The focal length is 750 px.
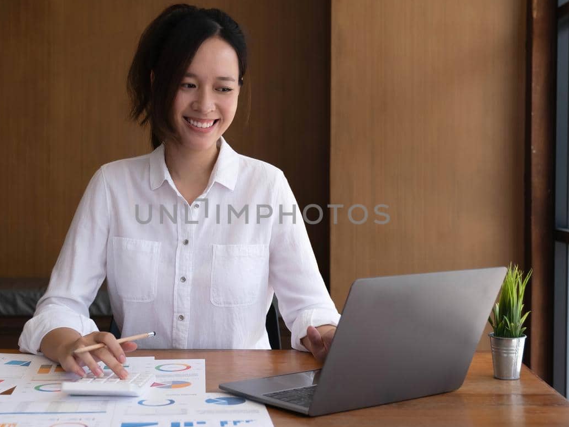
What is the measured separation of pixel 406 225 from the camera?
330 cm

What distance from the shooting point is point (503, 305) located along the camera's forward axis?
1409 millimetres

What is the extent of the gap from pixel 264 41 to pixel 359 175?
3.30 feet

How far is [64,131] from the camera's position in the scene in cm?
385

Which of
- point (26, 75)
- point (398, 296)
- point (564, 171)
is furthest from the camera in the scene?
point (26, 75)

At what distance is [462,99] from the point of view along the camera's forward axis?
3.25 meters

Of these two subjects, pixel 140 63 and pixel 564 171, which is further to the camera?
pixel 564 171

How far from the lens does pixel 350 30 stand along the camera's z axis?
3290 mm

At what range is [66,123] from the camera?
385 cm

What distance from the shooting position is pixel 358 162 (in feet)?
10.9

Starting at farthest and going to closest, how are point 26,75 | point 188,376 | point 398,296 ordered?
point 26,75 > point 188,376 > point 398,296

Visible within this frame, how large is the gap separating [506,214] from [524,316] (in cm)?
184

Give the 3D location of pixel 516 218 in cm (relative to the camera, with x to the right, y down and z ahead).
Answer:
(100, 2, 325)

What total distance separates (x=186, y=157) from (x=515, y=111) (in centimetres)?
180

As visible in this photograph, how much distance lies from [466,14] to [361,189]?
0.87 metres

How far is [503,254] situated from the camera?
3261 mm

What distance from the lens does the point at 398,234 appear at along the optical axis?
10.9 ft

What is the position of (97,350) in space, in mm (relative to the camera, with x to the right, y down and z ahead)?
(-335, 245, 1326)

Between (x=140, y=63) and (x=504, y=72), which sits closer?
(x=140, y=63)

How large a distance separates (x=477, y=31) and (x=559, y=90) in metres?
0.44

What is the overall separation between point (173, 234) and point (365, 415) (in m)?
0.84

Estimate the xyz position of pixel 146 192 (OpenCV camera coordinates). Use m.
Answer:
(-0.35, -0.05, 1.89)

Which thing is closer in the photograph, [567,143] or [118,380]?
[118,380]
